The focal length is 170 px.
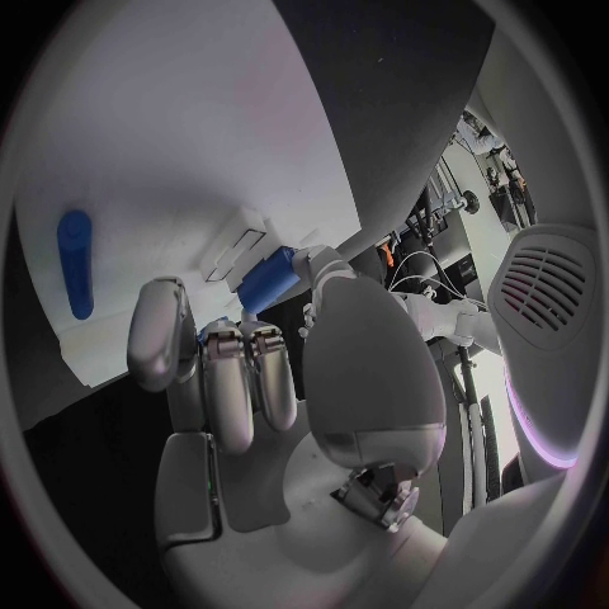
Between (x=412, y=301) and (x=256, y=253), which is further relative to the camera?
(x=412, y=301)

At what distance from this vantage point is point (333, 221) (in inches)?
7.97

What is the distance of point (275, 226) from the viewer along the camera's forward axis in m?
0.143

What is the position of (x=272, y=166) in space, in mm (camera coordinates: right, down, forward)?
(-16, -61, 83)

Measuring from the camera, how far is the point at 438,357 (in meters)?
1.893

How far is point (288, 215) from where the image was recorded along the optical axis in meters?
0.137

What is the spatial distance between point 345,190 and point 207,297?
17.7cm

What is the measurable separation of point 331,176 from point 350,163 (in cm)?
1.9

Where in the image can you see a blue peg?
(75,260)

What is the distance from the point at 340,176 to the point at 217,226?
0.102m

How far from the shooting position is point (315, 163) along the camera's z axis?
0.097 m

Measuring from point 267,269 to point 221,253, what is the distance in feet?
0.129

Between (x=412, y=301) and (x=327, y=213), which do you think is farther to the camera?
(x=412, y=301)

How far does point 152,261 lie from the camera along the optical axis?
0.268 ft

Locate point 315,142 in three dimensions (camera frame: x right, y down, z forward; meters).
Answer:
(0.008, -0.074, 0.082)

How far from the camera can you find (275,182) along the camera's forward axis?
0.095m

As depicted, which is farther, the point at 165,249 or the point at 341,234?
the point at 341,234

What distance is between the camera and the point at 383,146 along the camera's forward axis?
11.5 cm
